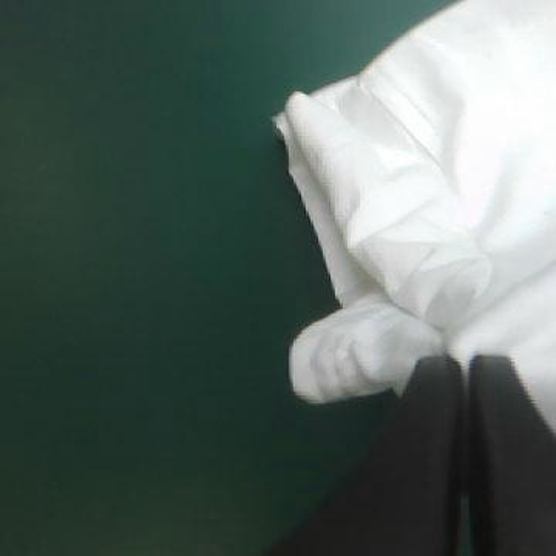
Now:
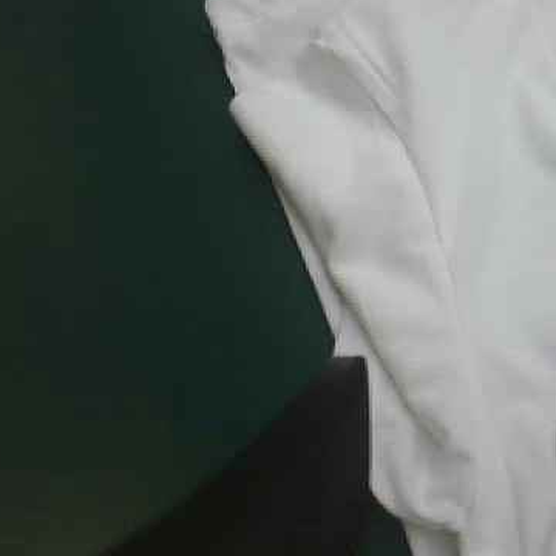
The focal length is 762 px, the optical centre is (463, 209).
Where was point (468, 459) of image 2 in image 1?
out of view
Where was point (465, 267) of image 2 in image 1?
out of view
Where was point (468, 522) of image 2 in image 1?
out of view
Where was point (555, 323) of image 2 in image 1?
out of view
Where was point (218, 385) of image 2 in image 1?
out of view
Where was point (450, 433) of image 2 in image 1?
out of view
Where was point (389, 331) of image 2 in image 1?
out of view
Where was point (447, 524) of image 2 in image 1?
out of view
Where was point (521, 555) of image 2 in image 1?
out of view
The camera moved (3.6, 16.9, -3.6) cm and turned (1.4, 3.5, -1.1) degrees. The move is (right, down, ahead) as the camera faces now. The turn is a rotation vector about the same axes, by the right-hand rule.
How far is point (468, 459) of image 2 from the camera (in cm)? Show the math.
Same point in image 1: out of view, so can't triangulate
Depth ≈ 30.3 cm
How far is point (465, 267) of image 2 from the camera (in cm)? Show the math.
Same point in image 1: out of view, so can't triangulate
Depth ≈ 33.1 cm
